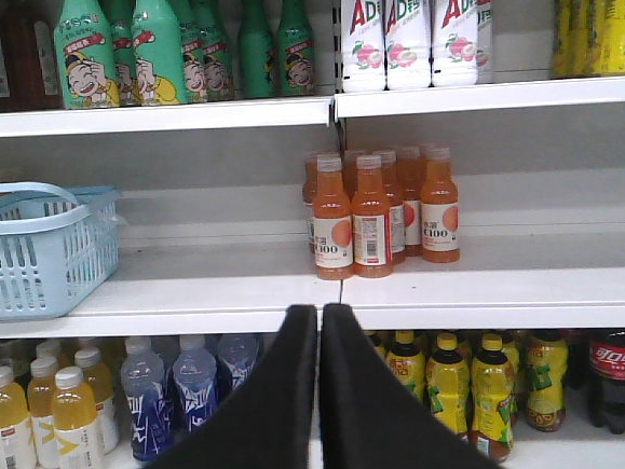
Input: What's the spatial distance between the spot at pixel (51,236) and the spot at pixel (453,122) in millimeters? Tell me briefly.
Output: Just about 714 mm.
Input: The spot at pixel (519,304) is how far from the camera in millimeters? Tell me briefly.
Output: Around 736 mm.
Input: i need the depth for the spot at pixel (540,325)
Give it in millimeters. Tell me briefly.
Output: Close to 733 mm.
Input: need distance the spot at pixel (450,287) to the spot at pixel (540,325)
Give it in millimeters. Tell me briefly.
Output: I get 134 mm.
Input: Give the depth of the spot at pixel (303,106) relative to the camera. Give it in millimeters. Tell me briefly.
Output: Maybe 681 mm.
Input: Looking at this photo, what's the depth of the spot at pixel (51,236) in millimeters? Tell me briefly.
Output: It's roughly 746 mm from the lens.
Input: Find the real distance, not the image one, between the spot at pixel (519,304) and the spot at pixel (589,388). Give it in millimeters. Tell me briefly.
Output: ~327 mm
Input: Say which is more distant from the camera: the spot at pixel (450,287) or the spot at pixel (453,122). Tell me briefly.
Output: My answer is the spot at pixel (453,122).
